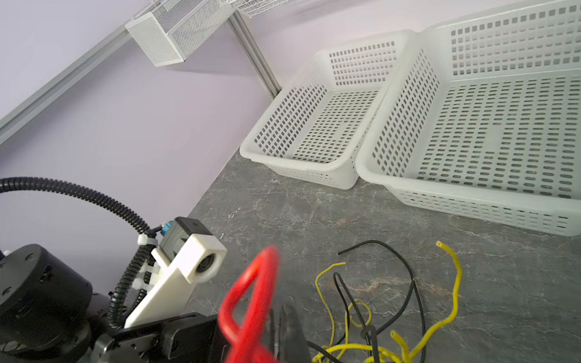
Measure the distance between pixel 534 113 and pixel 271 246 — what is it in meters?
0.455

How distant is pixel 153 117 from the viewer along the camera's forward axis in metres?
0.673

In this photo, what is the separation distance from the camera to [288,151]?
0.646 m

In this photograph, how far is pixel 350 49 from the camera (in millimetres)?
636

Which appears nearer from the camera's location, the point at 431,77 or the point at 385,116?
the point at 385,116

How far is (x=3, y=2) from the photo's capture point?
0.453 meters

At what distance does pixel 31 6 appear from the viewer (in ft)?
1.575

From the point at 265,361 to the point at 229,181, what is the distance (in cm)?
67.0

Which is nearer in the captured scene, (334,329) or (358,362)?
(358,362)

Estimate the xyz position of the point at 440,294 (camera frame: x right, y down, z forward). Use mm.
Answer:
(179, 125, 352)

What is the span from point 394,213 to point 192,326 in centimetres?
33.2

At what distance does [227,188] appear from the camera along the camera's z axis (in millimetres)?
704

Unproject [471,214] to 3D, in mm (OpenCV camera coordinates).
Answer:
(228, 38, 367)

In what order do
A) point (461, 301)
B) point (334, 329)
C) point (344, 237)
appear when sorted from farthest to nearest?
point (344, 237), point (334, 329), point (461, 301)

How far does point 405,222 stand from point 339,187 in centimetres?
12.3

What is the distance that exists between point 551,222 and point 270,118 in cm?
47.7

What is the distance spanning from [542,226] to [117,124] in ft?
2.489

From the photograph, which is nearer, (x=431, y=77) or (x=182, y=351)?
(x=182, y=351)

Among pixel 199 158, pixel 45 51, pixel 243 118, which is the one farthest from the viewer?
pixel 243 118

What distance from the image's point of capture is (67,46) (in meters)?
0.528

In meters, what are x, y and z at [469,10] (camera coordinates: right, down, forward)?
(0.324, -0.291, 0.505)

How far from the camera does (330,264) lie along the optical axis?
44.3 cm

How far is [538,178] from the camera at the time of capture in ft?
1.217
